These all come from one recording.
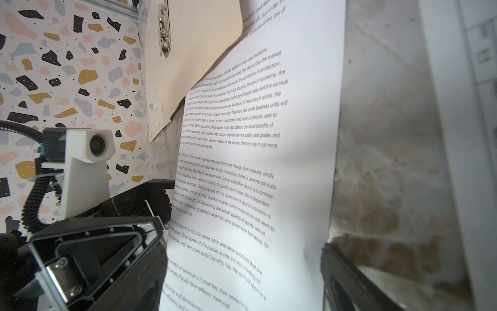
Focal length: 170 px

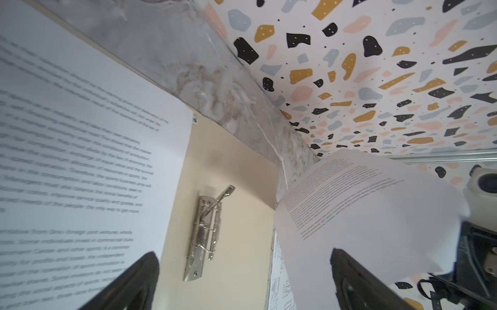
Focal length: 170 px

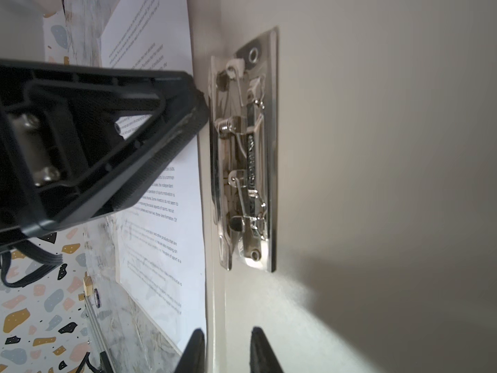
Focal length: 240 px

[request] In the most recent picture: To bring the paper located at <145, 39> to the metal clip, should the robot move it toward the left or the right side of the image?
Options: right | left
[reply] right
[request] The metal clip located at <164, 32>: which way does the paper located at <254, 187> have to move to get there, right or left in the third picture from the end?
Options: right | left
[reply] left
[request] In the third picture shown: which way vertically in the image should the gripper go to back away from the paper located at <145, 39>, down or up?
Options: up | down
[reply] down
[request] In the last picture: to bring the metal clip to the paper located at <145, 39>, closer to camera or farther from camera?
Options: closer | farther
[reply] farther
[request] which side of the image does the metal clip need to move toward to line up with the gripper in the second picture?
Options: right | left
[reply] right
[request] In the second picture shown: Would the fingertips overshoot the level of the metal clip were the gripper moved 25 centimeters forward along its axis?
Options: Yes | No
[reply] Yes
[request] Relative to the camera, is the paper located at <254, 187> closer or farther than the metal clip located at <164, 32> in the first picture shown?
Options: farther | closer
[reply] closer
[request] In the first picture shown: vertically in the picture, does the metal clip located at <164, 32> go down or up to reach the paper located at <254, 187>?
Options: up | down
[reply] down
